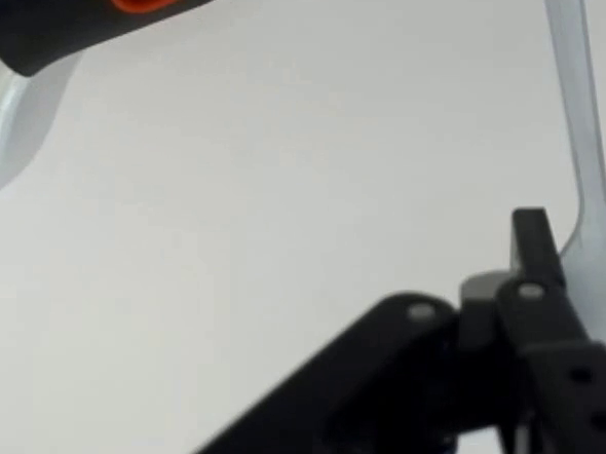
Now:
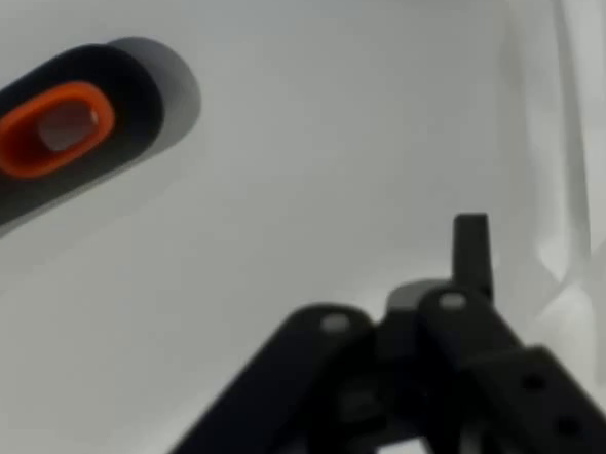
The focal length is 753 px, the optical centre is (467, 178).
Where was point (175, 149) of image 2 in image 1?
out of view
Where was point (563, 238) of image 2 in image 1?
[532, 91]
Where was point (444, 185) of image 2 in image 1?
[447, 42]
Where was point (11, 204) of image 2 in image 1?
[120, 28]
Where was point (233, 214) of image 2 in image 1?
[282, 41]
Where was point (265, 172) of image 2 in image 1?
[309, 14]
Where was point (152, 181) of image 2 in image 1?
[220, 9]
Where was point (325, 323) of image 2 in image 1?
on the gripper
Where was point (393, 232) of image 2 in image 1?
[404, 70]
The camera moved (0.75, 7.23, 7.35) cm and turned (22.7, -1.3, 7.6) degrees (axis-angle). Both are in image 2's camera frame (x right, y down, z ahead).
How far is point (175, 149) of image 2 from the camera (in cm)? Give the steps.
Match in image 1: out of view, so can't triangulate
Depth: about 25.6 cm
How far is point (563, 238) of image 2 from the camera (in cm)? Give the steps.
Match in image 1: (532, 91)
Lens distortion: small
Without the rotation = (532, 91) rotated by (-22.7, 1.3, -7.6) degrees = (560, 385)
Disparity in y = 385 - 238 = 147 px
Pixels from centre = 385 - 178 = 207 px
Depth = (focal length * move down - pixels from centre * move ahead) / disparity = (753 * 7.23 - 207 * 7.35) / 147 = (5444.19 - 1521.45) / 147 = 3922.74 / 147 = 26.7 cm
